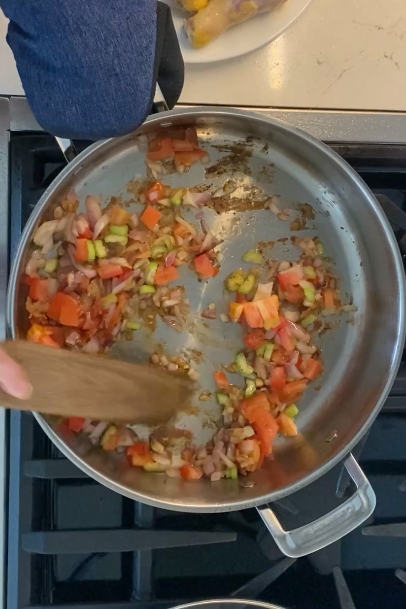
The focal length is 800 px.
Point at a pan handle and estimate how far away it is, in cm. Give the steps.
Location: (327, 521)
Opposite edges: (278, 546), (372, 490)
Size in the image = sqrt((372 - 278)**2 + (546 - 490)**2) = 109 px
Real size ~ 8.6 cm
Depth = focal length * real size / size in the image = 800 * 8.6 / 109 = 63.1 cm
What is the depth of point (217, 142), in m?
0.694
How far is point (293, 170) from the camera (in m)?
0.709
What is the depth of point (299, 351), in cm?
71.5
